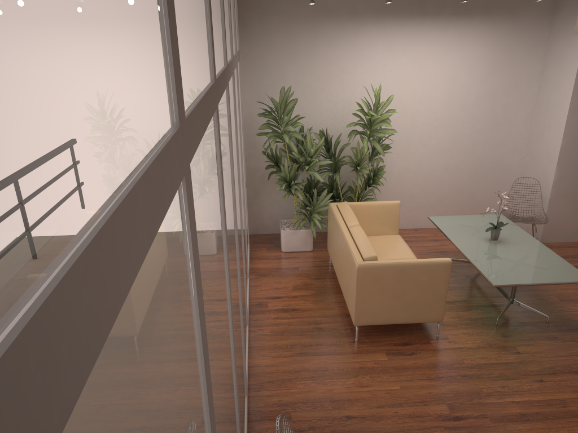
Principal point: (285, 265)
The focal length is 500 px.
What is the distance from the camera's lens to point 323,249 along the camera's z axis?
6.71m

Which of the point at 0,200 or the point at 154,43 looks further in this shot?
the point at 154,43

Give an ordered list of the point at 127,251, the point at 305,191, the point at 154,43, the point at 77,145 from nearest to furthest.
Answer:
the point at 77,145
the point at 127,251
the point at 154,43
the point at 305,191

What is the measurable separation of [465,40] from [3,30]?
7021 millimetres

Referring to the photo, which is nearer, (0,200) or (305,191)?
(0,200)

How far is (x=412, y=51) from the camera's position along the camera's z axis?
249 inches

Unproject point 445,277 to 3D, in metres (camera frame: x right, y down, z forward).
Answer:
(1.44, 0.12, 4.49)

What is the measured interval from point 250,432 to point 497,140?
5406mm

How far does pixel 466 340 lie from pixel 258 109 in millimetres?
3881

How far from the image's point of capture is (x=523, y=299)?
538 centimetres

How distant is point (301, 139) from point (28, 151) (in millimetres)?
5756

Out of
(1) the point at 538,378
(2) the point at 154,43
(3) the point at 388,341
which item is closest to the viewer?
(2) the point at 154,43

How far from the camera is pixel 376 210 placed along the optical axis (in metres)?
5.97

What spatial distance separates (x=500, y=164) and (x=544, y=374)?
3766 mm

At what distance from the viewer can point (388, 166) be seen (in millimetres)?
6940

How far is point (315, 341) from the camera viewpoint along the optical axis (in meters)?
4.71

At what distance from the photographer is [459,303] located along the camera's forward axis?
5.33 metres

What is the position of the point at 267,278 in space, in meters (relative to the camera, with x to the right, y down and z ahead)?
(-0.21, 0.16, 5.95)

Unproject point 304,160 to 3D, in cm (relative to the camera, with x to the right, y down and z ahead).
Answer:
(23, -124, 595)

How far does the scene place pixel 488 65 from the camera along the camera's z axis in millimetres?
6455

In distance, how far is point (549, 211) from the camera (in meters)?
6.60

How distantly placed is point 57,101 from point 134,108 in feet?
0.87

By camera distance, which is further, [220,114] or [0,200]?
[220,114]
